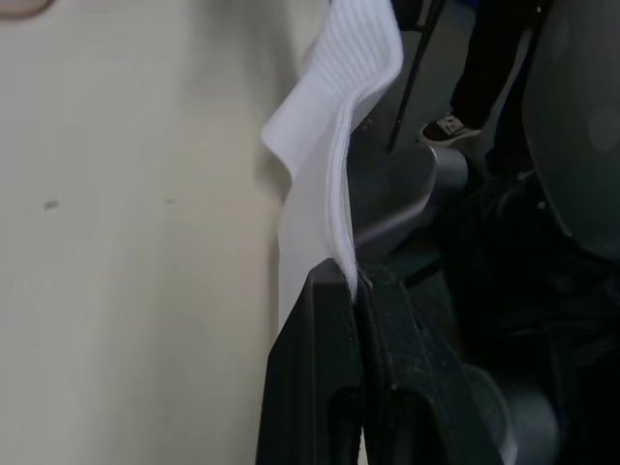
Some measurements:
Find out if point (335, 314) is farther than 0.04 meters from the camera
Yep

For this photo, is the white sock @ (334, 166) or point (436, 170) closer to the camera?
The white sock @ (334, 166)

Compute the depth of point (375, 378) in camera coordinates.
0.061 meters

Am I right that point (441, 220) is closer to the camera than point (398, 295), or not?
Nope

